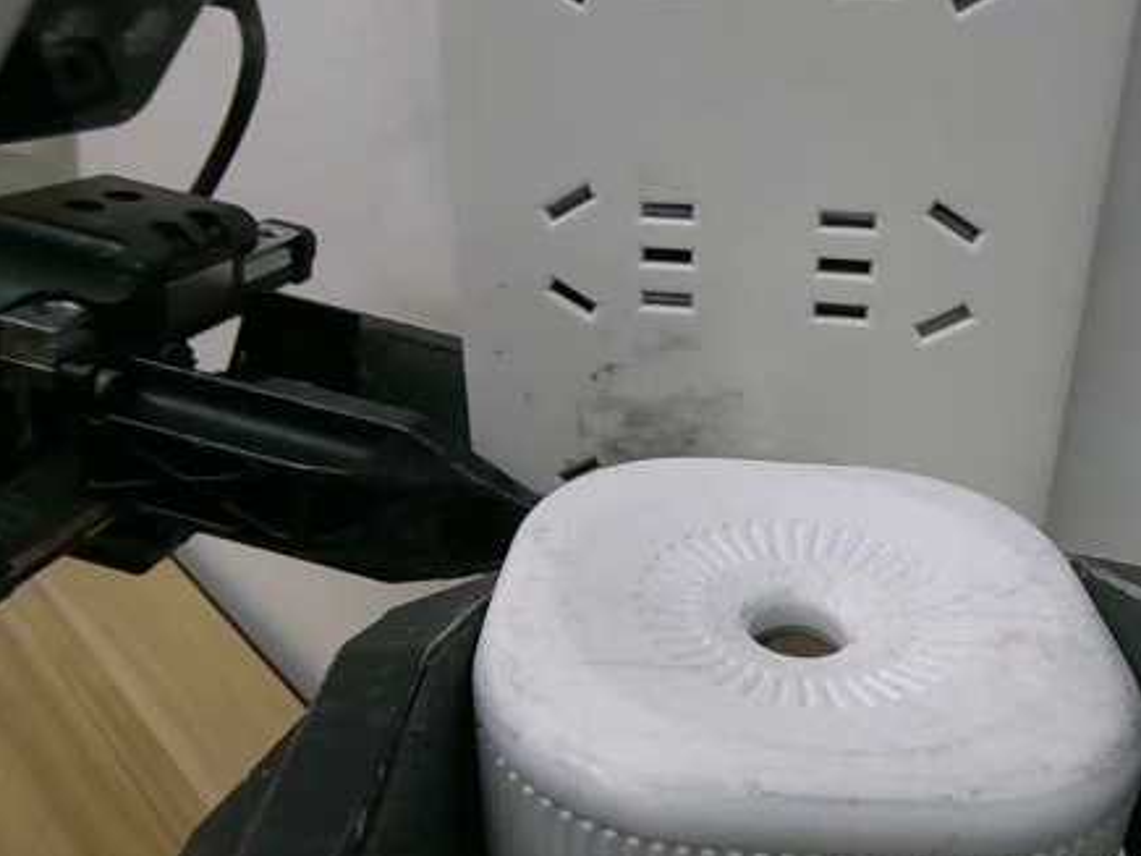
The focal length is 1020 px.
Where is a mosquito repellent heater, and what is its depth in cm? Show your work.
Location: (807, 731)
Edge pixels: (482, 784), (1139, 784)
Size in pixels = 1139 - 482 = 657 px
Real size ~ 4.9 cm
Distance = focal length * real size / size in pixels = 1020 * 4.9 / 657 = 7.6 cm
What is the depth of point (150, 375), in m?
0.156
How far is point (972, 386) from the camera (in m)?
0.126
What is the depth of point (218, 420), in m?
0.153
